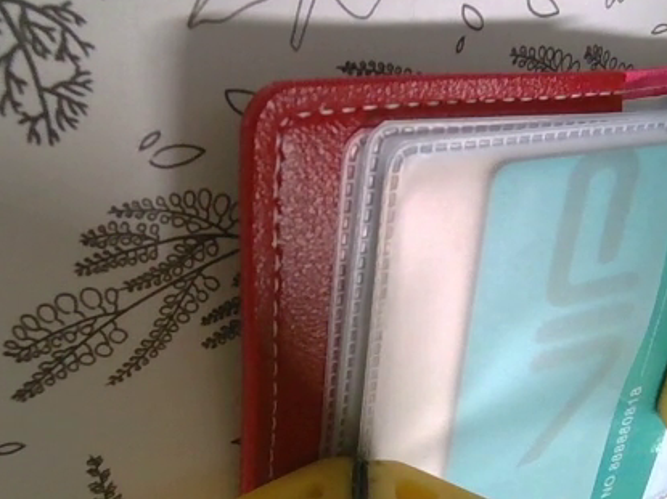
**Question:** Is the separation between the teal credit card at (582,312) and the camera under 200 mm?
A. No
B. Yes
**Answer:** B. Yes

**Question:** Measure the straight-line distance from the red cover at (264,312) to the teal credit card at (582,312).
A. 38 mm
B. 54 mm
C. 109 mm
D. 77 mm
**Answer:** B. 54 mm

**Question:** For the spot at pixel (600,146) and the spot at pixel (87,74), whose distance to the camera is larger?
A. the spot at pixel (600,146)
B. the spot at pixel (87,74)
**Answer:** A. the spot at pixel (600,146)

**Question:** The red cover at (264,312) — depth?
A. 42 mm
B. 77 mm
**Answer:** B. 77 mm

**Question:** How far is the spot at pixel (351,279) away from the spot at pixel (592,116)?
A. 43 mm
B. 90 mm
C. 62 mm
**Answer:** A. 43 mm

